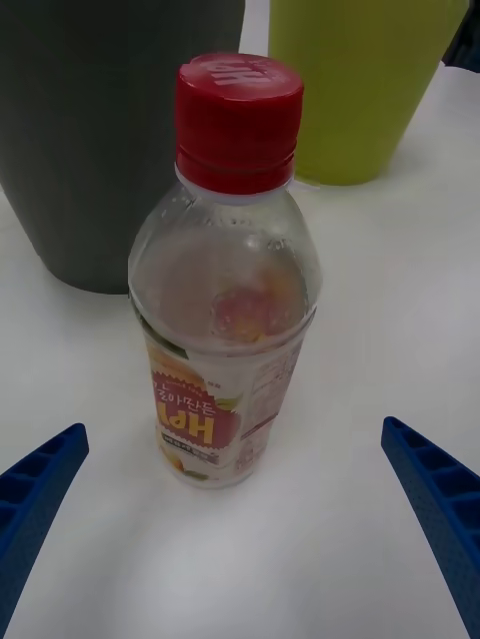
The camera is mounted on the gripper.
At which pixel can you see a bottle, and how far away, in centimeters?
[225, 291], 11.3 centimetres
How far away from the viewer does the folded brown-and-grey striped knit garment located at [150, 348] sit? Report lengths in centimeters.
I can't tell, because I don't see any folded brown-and-grey striped knit garment.
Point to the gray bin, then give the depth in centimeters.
[111, 130], 20.7 centimetres
